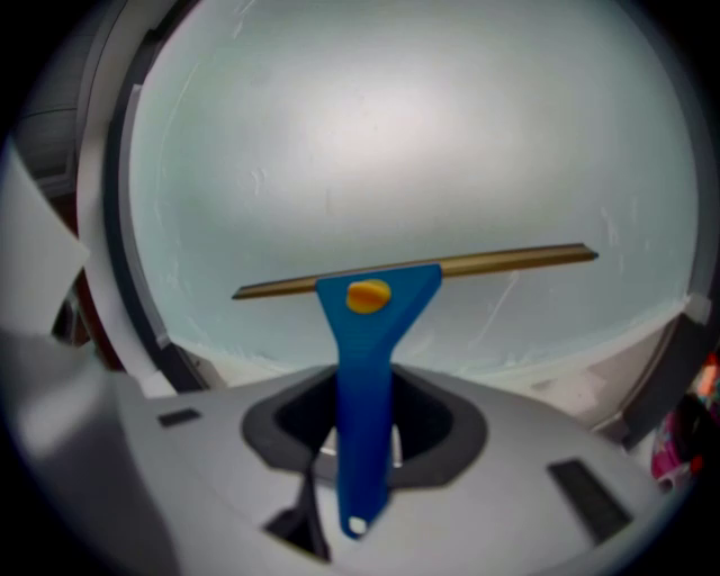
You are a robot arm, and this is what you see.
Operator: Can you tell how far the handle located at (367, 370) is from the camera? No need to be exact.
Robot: 9 cm
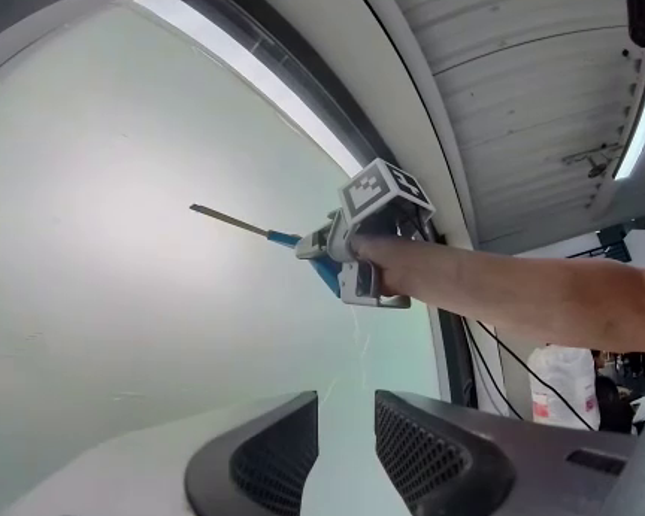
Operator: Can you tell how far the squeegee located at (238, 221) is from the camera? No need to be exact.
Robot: 36 cm
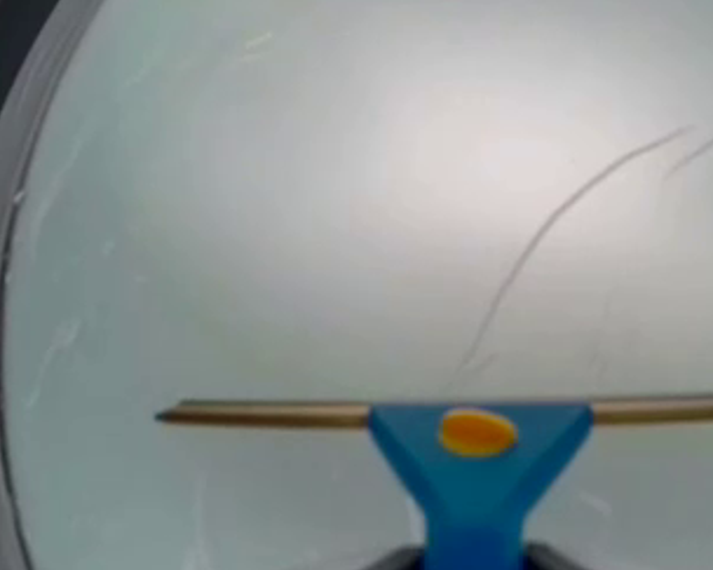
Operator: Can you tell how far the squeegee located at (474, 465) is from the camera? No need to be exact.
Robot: 9 cm
